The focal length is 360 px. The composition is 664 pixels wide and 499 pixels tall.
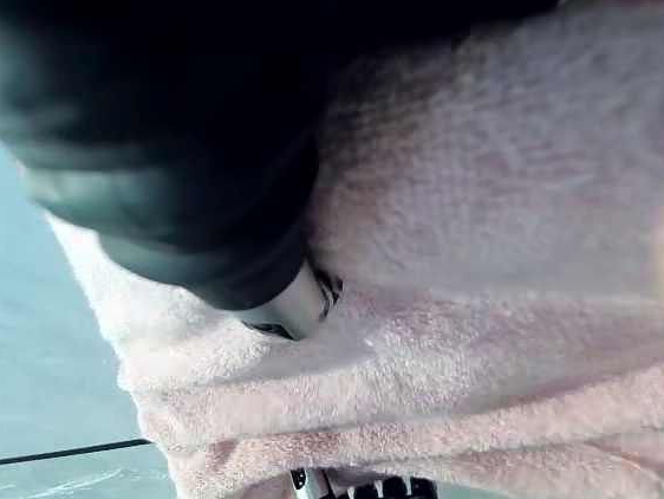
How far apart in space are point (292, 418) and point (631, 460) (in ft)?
0.52

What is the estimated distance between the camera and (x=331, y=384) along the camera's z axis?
13.9 centimetres

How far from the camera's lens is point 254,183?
6.6cm

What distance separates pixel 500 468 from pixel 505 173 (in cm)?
14.6

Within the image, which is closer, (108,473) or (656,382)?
(656,382)

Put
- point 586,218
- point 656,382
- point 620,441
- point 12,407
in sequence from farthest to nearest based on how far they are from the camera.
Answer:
point 12,407, point 620,441, point 656,382, point 586,218

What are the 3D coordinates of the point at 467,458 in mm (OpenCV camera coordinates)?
(62, 96, 158)

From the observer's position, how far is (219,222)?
6.5cm

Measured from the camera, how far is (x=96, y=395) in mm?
281

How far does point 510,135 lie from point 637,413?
0.13m

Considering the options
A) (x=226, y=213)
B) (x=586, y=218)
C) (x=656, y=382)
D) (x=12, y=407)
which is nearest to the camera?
(x=226, y=213)

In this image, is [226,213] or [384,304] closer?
[226,213]

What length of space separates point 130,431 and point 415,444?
10.30 inches

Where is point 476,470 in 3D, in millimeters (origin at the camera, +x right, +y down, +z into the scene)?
(68, 103, 162)

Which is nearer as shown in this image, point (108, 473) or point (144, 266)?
point (144, 266)

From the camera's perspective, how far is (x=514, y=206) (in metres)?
0.09

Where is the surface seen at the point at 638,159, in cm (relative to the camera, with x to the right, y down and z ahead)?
(7.3, -2.1, 8.7)

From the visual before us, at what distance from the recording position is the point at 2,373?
0.908ft

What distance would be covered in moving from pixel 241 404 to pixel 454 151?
13.4 centimetres

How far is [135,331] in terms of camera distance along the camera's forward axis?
0.15 metres

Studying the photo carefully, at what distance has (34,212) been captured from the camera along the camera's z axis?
0.23 m

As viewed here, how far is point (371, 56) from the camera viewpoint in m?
0.08
